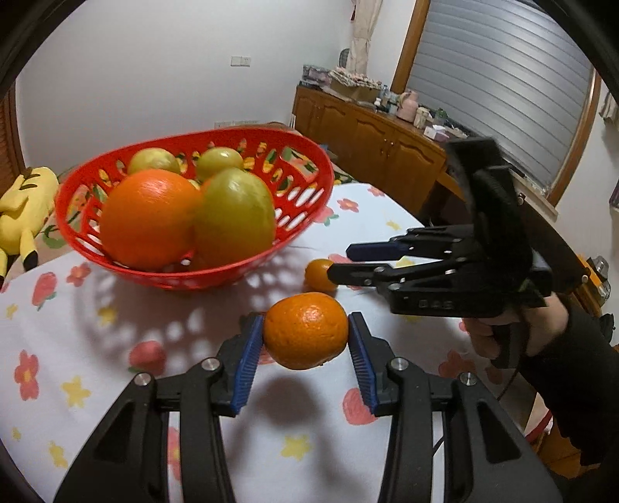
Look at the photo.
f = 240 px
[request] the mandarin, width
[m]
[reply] 0.041
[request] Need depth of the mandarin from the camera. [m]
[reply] 0.099
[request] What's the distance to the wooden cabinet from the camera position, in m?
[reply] 1.444
